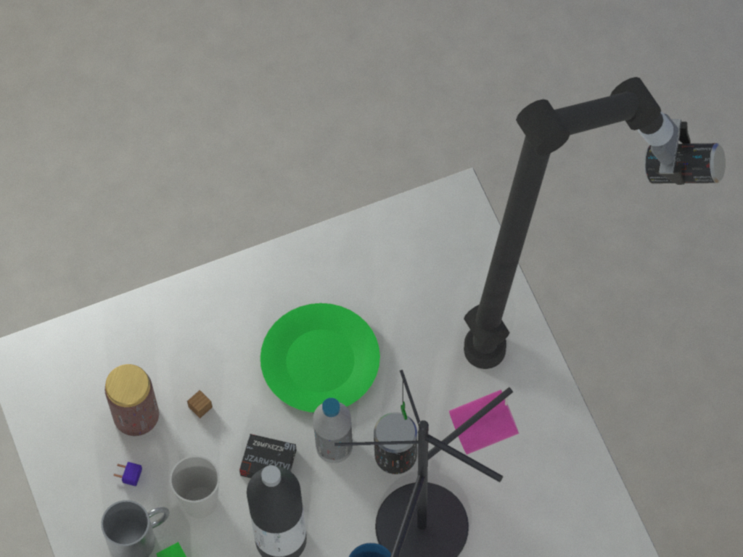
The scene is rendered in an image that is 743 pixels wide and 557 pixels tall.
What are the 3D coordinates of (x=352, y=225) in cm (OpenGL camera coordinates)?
(-3.4, 9.6, -412.1)

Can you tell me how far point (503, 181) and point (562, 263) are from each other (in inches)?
9.44

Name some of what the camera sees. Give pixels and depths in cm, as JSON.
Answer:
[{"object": "bottle", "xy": [276, 513], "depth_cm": 362.8}, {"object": "plate", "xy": [319, 356], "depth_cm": 400.4}]

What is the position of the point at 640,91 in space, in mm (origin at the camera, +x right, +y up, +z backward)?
(419, 291, -3529)

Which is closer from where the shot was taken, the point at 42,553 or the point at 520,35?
the point at 42,553

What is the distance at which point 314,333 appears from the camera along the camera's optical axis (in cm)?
402.3

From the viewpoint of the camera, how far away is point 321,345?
4.013 meters

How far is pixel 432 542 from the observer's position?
3.841m

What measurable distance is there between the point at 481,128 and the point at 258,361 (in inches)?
51.38

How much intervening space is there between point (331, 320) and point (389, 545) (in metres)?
0.432

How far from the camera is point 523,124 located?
10.990ft

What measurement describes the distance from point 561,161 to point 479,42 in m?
0.362

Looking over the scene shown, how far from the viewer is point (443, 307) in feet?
13.277

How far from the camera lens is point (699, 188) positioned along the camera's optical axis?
16.582 feet

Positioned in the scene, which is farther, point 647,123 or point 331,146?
point 331,146

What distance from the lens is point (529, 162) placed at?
11.190ft

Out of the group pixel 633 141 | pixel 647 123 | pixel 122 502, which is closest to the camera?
pixel 647 123

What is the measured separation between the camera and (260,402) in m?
3.972
